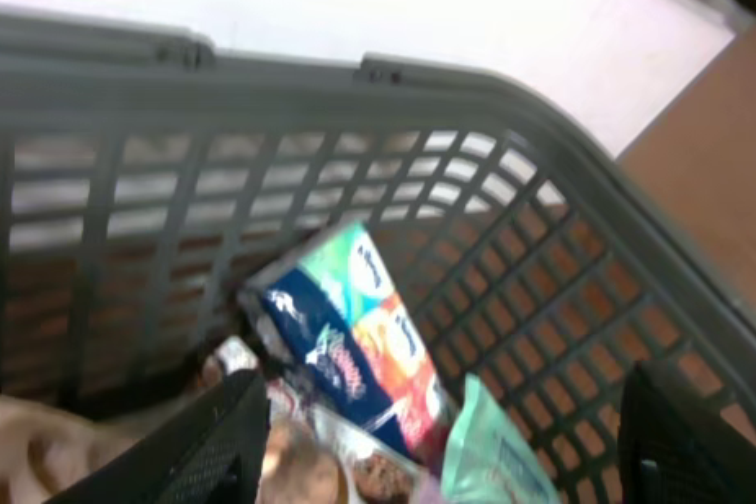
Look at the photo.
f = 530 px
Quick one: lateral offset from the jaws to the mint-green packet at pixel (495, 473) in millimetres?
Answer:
51 millimeters right
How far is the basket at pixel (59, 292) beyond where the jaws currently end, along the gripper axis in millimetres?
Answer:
132 millimeters
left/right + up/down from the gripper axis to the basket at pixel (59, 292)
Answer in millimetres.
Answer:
163 millimeters left; 70 millimeters down
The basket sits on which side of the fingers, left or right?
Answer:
left
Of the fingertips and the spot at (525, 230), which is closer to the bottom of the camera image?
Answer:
the fingertips
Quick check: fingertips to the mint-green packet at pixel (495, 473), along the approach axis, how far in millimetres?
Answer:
140 millimeters
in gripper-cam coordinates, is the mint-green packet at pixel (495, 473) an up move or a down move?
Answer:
down
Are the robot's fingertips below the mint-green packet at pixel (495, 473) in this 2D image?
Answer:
no
